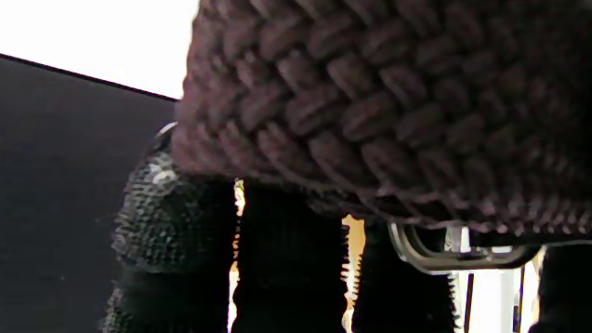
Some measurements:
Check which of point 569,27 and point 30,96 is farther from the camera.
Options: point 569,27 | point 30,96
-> point 30,96
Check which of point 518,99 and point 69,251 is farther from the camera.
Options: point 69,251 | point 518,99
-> point 69,251
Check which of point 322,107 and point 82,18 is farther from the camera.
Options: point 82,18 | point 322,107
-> point 82,18
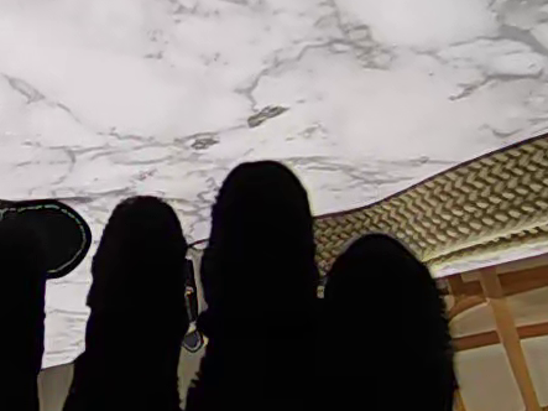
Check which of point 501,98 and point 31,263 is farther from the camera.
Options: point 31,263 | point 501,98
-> point 501,98
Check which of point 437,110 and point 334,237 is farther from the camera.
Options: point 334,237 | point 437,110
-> point 334,237
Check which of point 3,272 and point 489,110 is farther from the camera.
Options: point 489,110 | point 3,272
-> point 489,110
